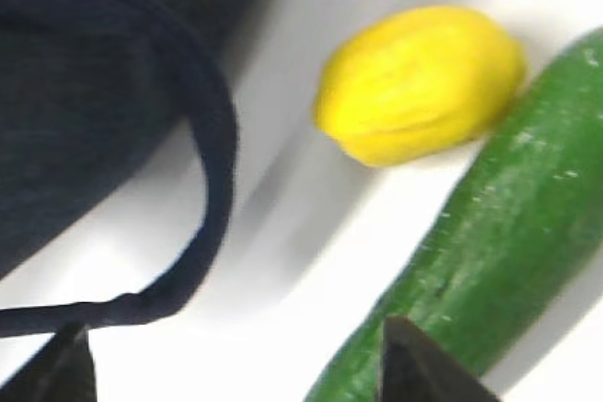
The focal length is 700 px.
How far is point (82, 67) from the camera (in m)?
0.218
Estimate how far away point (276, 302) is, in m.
0.293
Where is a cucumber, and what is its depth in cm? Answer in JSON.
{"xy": [536, 203], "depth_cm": 18.9}
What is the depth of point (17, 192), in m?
0.222
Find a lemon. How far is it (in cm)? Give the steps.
Pixel: (419, 85)
Edge pixels: (315, 116), (521, 47)
Span in pixels = √((521 - 315)² + (116 - 47)²) = 217 px
True span ≈ 6.6 cm
Distance = focal length × true span / span in pixels = 700 × 6.6 / 217 = 21.3 cm
